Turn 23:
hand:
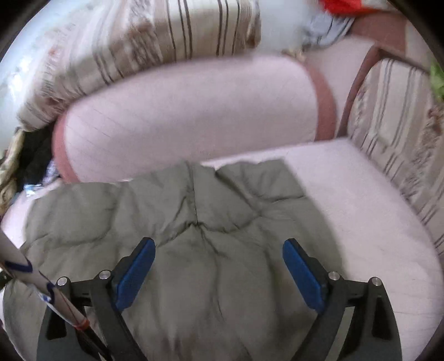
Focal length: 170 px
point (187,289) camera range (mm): 160
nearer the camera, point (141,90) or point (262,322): point (262,322)
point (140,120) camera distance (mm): 311
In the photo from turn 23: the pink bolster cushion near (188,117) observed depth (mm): 324
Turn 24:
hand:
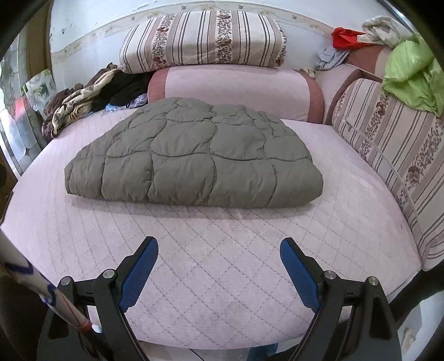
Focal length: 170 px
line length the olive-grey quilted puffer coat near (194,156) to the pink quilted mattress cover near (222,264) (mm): 184
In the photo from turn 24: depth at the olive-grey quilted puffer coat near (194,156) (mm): 292
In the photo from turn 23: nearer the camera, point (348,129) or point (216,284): point (216,284)
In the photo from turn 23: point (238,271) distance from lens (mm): 174
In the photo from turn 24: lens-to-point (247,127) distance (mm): 342
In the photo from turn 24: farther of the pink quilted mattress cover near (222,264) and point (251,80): point (251,80)
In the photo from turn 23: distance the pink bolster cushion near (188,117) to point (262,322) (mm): 360
